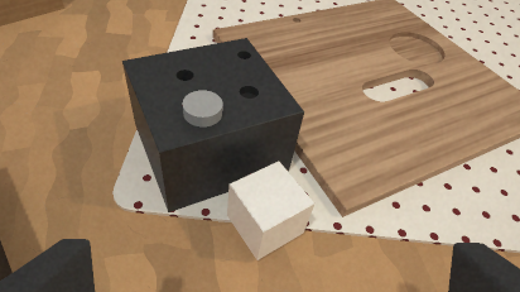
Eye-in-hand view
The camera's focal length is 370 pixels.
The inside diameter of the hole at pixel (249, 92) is 1 centimetre.
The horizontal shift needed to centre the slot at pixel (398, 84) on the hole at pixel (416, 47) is 6 centimetres.
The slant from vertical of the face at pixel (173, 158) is 0°.
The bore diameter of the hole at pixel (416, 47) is 5 centimetres.
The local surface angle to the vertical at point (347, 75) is 90°.
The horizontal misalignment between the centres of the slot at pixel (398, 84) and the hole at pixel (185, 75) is 17 centimetres.
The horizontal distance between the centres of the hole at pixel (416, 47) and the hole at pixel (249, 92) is 20 centimetres.
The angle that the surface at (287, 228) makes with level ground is 90°.
